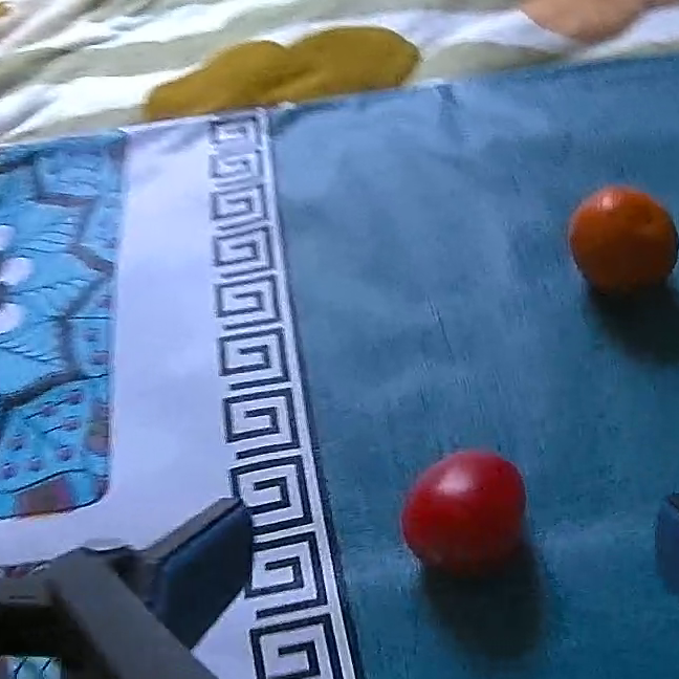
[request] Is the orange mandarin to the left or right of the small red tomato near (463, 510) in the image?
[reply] Right
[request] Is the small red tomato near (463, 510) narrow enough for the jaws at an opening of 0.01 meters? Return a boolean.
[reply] False
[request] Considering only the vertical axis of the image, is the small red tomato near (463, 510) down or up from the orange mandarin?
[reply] Down
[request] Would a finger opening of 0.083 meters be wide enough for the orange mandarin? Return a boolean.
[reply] True
